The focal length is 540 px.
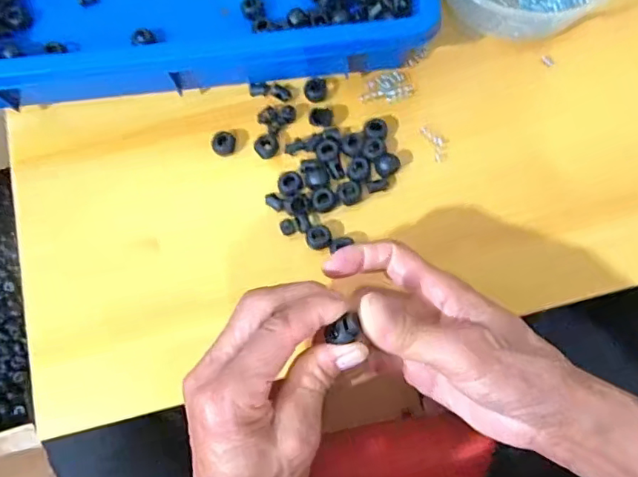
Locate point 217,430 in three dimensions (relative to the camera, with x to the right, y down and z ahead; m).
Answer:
(-0.043, 0.082, 0.232)

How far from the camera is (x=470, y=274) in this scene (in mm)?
347

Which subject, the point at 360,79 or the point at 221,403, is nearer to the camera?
the point at 221,403

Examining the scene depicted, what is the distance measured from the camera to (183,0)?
406 mm

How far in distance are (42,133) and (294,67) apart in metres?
0.192

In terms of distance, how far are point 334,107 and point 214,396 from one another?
231 millimetres

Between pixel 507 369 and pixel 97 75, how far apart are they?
33.2cm

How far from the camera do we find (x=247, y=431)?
0.233m

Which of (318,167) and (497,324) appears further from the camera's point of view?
(318,167)

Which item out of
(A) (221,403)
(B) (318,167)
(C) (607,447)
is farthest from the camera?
(B) (318,167)

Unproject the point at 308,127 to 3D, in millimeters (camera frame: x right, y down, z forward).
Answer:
(-7, -78, 381)

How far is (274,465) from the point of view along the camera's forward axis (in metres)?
0.240

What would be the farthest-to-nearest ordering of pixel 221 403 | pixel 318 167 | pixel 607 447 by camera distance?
pixel 318 167 → pixel 607 447 → pixel 221 403

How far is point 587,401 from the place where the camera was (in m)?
0.252

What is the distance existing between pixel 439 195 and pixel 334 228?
0.248ft

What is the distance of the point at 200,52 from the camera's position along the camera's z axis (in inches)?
15.55

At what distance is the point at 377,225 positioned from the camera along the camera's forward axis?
0.366 meters

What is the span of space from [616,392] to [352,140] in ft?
0.709

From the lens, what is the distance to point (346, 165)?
369mm

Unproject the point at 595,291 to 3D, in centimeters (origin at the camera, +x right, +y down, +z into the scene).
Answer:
(17.8, 3.4, 35.0)

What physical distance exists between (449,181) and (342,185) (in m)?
0.074

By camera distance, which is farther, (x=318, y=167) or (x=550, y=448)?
(x=318, y=167)

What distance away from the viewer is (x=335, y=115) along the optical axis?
38.6 centimetres
